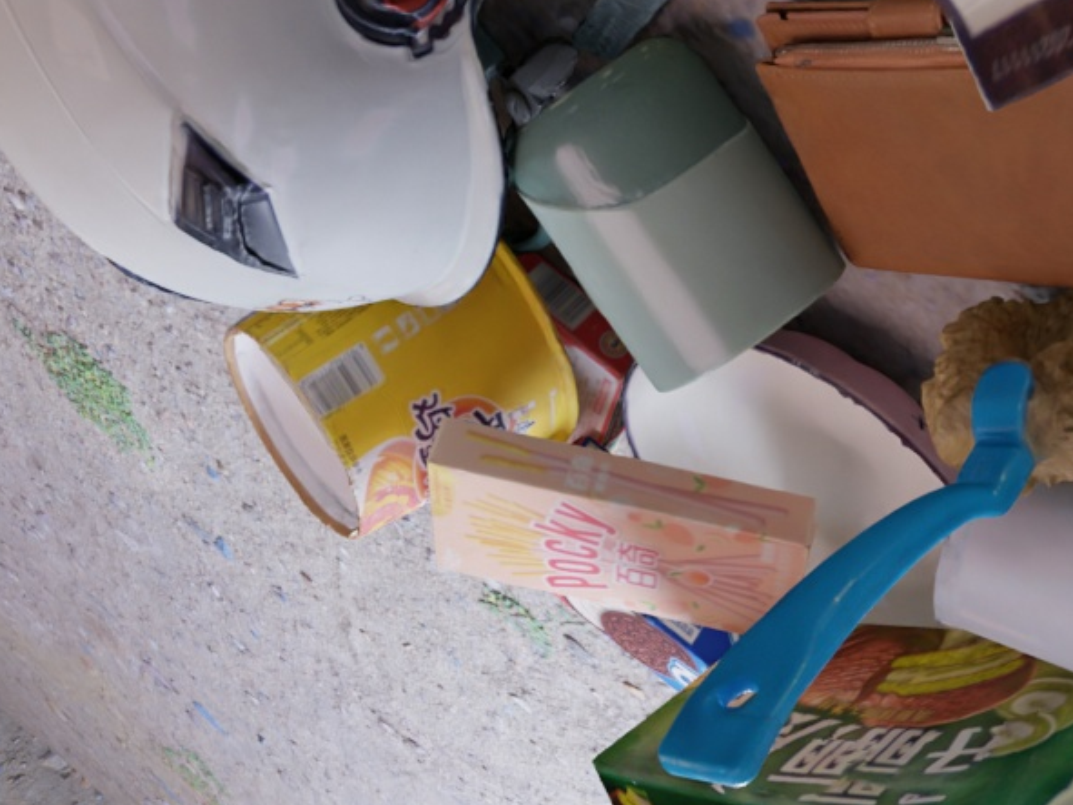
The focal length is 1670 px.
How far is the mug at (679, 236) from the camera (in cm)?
60.6
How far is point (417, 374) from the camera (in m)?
0.693
